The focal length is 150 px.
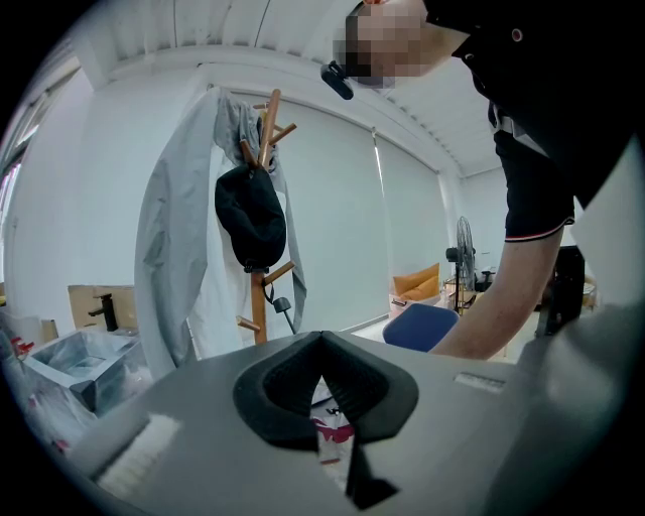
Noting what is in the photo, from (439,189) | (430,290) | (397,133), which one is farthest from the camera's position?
(439,189)

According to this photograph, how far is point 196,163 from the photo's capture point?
5.58 inches

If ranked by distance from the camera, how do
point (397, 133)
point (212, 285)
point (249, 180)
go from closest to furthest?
point (212, 285) < point (249, 180) < point (397, 133)

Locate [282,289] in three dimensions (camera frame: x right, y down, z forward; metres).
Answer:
(-0.134, 0.112, 0.498)

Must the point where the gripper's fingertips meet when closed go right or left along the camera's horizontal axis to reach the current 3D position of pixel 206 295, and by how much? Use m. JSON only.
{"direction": "left", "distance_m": 0.183}

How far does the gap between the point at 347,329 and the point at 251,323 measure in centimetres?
111.2

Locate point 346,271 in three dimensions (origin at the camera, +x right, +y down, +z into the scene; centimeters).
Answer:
(19.7, 12.5, 124.2)

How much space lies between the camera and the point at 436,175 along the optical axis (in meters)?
2.40

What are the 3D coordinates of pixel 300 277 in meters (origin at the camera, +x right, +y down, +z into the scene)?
(-0.086, 0.085, 0.602)

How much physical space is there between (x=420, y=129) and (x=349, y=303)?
265.4 cm

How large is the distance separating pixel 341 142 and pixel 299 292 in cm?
145.1

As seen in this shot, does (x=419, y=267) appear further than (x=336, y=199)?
Yes

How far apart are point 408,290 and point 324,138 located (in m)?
1.64

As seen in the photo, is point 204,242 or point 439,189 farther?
point 439,189

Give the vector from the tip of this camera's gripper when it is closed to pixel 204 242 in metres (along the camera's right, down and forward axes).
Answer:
(-0.148, -0.070, 0.044)

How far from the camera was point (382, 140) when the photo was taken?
1598 mm

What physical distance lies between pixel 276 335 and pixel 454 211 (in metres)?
3.55

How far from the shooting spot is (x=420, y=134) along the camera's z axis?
1.71 m

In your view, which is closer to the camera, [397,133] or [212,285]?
[212,285]

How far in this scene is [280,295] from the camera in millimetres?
486

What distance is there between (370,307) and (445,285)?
3.954ft

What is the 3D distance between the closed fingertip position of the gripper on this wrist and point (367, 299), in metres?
1.35

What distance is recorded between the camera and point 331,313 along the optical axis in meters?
1.16

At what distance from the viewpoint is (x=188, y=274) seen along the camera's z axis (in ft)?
0.45

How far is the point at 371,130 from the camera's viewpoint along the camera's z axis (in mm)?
1476

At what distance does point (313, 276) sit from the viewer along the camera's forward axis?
110.2 cm

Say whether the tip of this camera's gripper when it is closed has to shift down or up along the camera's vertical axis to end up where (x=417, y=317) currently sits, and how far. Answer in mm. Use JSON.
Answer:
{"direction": "down", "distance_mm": 271}
